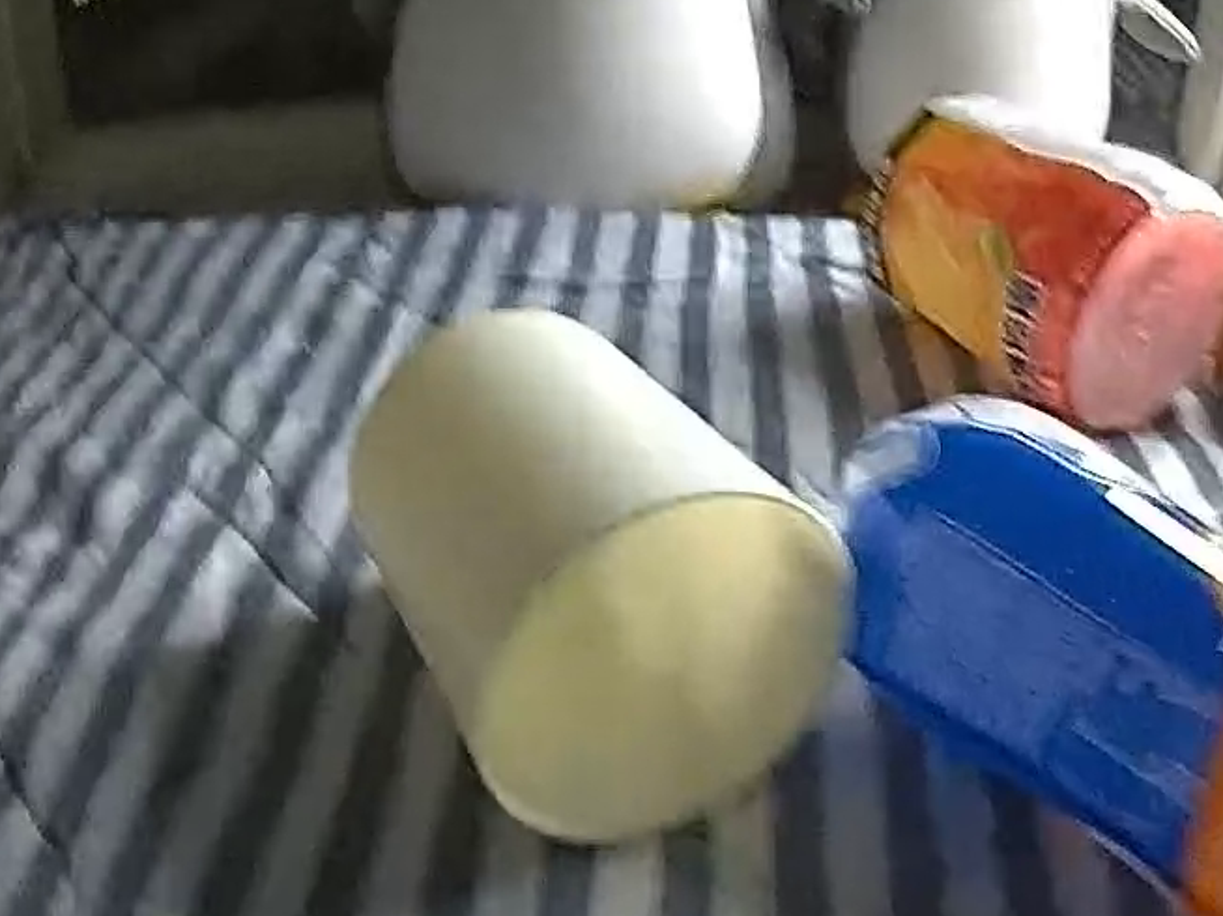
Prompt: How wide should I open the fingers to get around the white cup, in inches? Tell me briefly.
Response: The white cup has a width of 2.6 inches.

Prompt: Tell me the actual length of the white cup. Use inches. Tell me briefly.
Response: The physical length of the white cup comes to roughly 4.2 inches.

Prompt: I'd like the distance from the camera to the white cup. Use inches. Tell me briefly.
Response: Measured from the camera, the white cup is 7.2 inches away.

